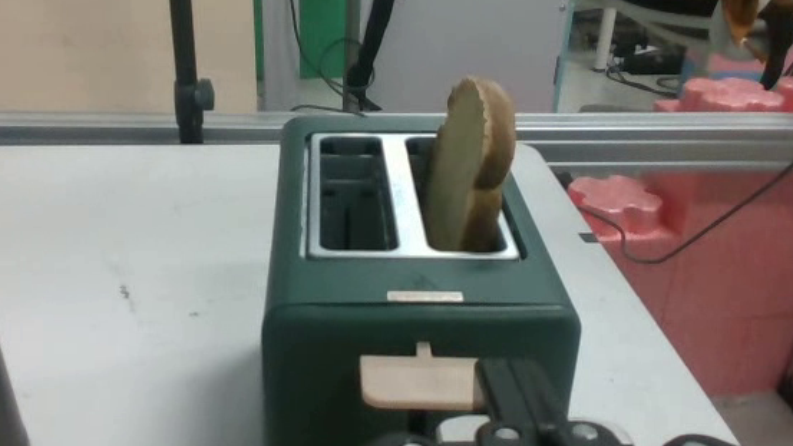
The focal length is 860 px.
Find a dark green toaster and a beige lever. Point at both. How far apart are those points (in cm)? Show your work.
Dark green toaster: at (334, 339), depth ≈ 33.9 cm
Beige lever: at (407, 382), depth ≈ 32.5 cm
Difference in the image plane ≈ 3.2 cm
Depth difference = 33.9 - 32.5 = 1.4 cm
Distance = √(difference in the image plane² + depth difference²) = √(3.2² + 1.4²) = 3.5 cm
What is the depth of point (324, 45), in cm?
266.1
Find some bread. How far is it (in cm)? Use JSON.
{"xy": [469, 165], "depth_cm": 41.2}
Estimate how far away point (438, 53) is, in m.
1.259
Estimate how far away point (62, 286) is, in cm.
64.6
